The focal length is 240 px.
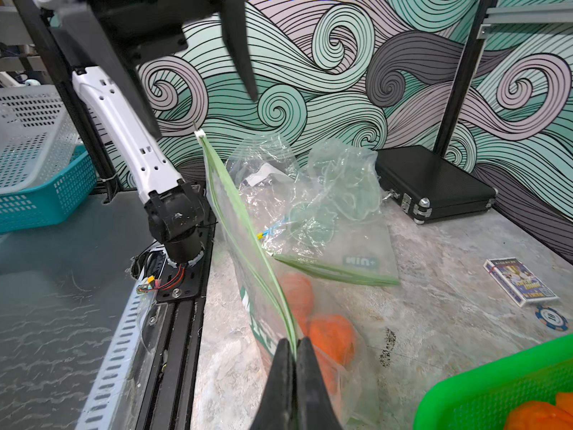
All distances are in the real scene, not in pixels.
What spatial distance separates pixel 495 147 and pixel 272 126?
61.4 centimetres

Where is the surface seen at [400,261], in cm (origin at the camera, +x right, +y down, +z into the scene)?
(23.2, 8.8, 48.9)

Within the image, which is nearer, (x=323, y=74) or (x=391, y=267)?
(x=391, y=267)

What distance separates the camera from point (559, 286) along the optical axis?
1.445 ft

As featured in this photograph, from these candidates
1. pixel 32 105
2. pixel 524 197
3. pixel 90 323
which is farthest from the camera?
pixel 32 105

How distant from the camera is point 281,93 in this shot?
2.179 ft

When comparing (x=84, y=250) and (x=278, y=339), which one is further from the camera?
(x=84, y=250)

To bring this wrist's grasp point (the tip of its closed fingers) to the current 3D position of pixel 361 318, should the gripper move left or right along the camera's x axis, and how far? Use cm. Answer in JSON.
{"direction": "right", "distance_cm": 12.1}

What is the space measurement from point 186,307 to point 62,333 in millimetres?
184

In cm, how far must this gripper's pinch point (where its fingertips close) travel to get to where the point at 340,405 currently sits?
24.6

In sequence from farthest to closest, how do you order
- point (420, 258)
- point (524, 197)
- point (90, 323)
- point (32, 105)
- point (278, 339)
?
point (32, 105) → point (524, 197) → point (420, 258) → point (90, 323) → point (278, 339)

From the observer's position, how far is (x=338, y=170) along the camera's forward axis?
1.849 ft

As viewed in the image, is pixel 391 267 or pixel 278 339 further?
pixel 391 267

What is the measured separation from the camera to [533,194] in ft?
1.845

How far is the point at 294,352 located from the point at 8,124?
1010 millimetres

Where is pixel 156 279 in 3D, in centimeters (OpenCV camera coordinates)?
(-23.9, 11.0, 45.1)

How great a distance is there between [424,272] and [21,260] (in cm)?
80.7

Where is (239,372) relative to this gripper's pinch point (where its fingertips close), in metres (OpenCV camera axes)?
(-0.067, 0.153, 0.240)

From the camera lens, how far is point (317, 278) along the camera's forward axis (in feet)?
1.516

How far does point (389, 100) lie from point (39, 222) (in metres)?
0.955

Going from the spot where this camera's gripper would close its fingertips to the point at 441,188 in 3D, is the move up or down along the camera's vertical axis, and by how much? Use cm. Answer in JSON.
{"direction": "up", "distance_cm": 11.0}

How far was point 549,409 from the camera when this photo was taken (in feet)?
0.811

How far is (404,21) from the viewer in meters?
0.621

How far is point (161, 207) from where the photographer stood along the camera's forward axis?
37.9cm

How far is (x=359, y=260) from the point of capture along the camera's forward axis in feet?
1.603

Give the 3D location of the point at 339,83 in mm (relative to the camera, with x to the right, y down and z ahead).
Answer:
(150, -347, 677)

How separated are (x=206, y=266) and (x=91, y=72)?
0.339 metres
